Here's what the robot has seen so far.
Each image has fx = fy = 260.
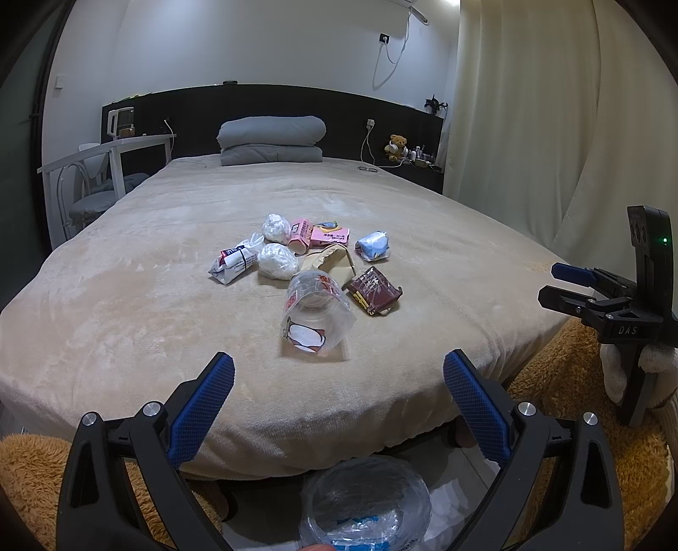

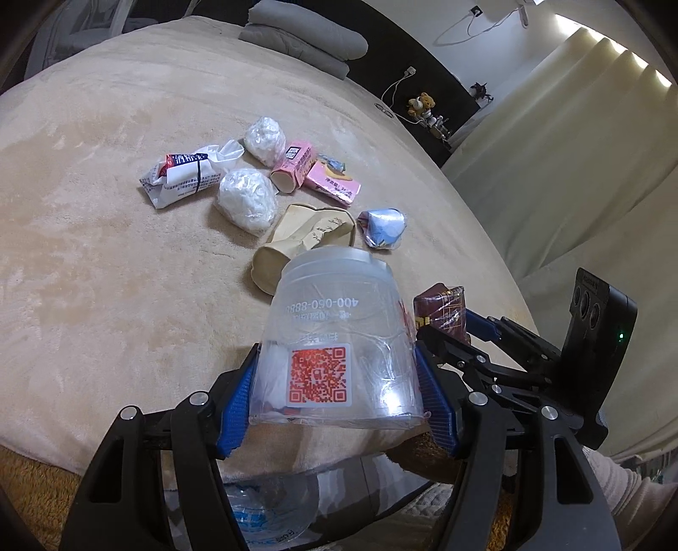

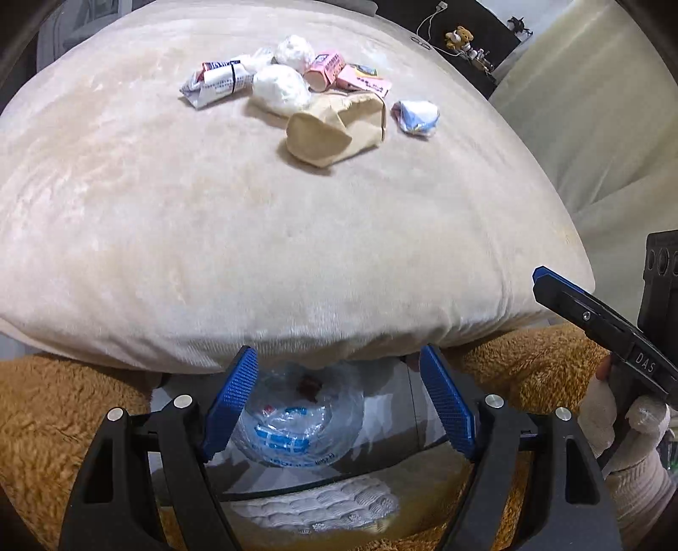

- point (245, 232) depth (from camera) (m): 0.165
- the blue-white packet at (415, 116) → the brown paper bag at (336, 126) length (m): 0.127
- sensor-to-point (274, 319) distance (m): 0.164
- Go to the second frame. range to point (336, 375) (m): 0.077
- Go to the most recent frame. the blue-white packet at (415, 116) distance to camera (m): 0.240
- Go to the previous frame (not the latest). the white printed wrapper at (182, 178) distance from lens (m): 0.165
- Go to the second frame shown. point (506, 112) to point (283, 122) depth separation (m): 1.067
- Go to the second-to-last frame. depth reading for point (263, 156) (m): 0.261
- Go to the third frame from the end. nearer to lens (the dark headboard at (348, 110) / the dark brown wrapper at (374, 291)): dark brown wrapper
